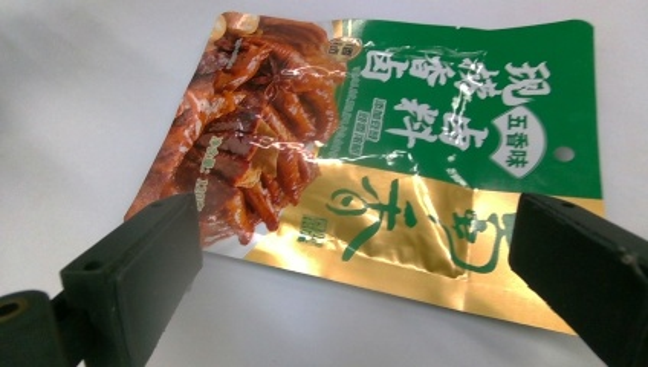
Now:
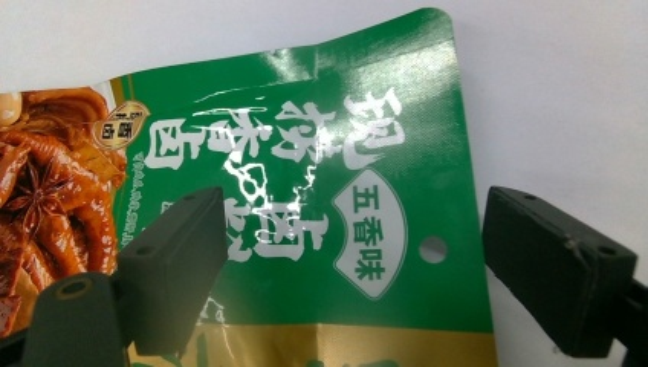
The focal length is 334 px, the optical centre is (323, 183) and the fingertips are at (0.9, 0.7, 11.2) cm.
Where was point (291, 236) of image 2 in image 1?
[461, 136]
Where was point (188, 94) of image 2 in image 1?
[394, 39]
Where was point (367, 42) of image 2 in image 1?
[528, 33]
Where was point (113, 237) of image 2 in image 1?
[335, 112]
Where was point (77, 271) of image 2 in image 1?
[307, 127]
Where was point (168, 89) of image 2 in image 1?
[380, 34]
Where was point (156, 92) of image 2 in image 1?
[369, 34]
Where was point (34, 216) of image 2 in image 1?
[272, 90]
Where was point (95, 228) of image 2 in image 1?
[320, 105]
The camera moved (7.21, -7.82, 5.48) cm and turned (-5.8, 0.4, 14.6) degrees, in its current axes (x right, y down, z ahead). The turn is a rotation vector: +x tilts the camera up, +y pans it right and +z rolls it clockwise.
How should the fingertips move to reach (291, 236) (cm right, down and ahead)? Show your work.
Match in image 1: (461, 136)
Lens distortion: small
Corrected for the turn = (461, 136) rotated by (5.8, -0.4, -14.6) degrees = (441, 67)
Disparity in y = 67 − 236 = -169 px
Pixels from centre = 67 − 183 = -116 px
Depth = (focal length × move down − pixels from centre × move ahead) ÷ disparity = (334 × (-7.82) − (-116) × 5.48) ÷ (-169) = (-2611.88 − (-635.68)) ÷ (-169) = -1976.2 ÷ (-169) = 11.7 cm
Right of the camera = (x − centre x) × depth ÷ focal length = (291 − 323) × 11.7 ÷ 334 = -1.1 cm
Down from the camera = (y − centre y) × depth ÷ focal length = (236 − 183) × 11.7 ÷ 334 = 1.9 cm
From the fingertips = (right, down, depth) − fingertips = (-1.1, 1.9, 11.7) − (0.9, 0.7, 11.2) = (-2.0, 1.2, 0.5) cm
If I closed now, would that point be between the fingertips? maybe
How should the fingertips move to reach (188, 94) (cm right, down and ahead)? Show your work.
Match in image 1: (394, 39)
Lens distortion: small
Corrected for the turn = (394, 39) rotated by (5.8, -0.4, -14.6) degrees = (350, -17)
Disparity in x = 350 − 188 = 162 px
Pixels from centre = 350 − 323 = 27 px
Depth = (focal length × move right − pixels from centre × move ahead) ÷ disparity = (334 × 7.21 − 27 × 5.48) ÷ 162 = (2408.14 − 147.96) ÷ 162 = 2260.18 ÷ 162 = 14.0 cm
Right of the camera = (x − centre x) × depth ÷ focal length = (188 − 323) × 14.0 ÷ 334 = -5.7 cm
Down from the camera = (y − centre y) × depth ÷ focal length = (94 − 183) × 14.0 ÷ 334 = -3.7 cm
From the fingertips = (right, down, depth) − fingertips = (-5.7, -3.7, 14.0) − (0.9, 0.7, 11.2) = (-6.6, -4.4, 2.8) cm
If I closed now, would that point be between the fingertips? no
